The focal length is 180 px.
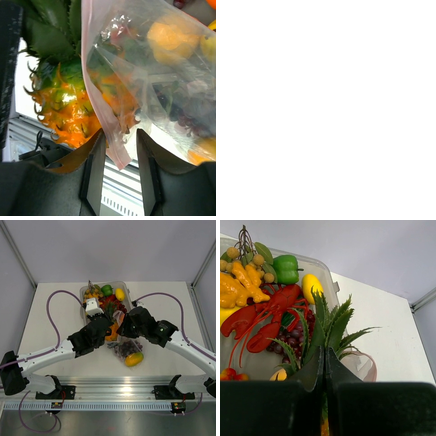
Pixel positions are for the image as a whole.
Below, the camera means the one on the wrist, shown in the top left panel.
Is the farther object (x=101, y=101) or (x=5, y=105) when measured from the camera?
(x=101, y=101)

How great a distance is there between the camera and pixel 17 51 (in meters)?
0.113

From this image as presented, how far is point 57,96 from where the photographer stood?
0.476 feet

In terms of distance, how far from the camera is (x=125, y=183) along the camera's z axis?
0.429 meters

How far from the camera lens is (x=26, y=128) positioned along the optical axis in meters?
0.659

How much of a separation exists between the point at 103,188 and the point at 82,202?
445 mm

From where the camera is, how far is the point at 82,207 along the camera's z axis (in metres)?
0.071

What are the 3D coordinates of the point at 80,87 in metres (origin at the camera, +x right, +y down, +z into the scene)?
(-0.022, -0.016, 0.140)

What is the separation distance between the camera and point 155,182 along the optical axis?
0.066m

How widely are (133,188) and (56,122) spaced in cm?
33.8

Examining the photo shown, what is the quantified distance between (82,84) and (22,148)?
2.164 feet

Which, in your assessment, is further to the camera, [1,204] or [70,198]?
[70,198]

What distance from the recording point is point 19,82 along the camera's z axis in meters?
0.648

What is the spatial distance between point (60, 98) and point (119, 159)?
2.89 inches

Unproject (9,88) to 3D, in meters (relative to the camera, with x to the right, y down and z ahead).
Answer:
(-0.061, -0.012, 0.113)

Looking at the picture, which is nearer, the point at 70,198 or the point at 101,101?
the point at 70,198

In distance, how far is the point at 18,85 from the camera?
65.5cm
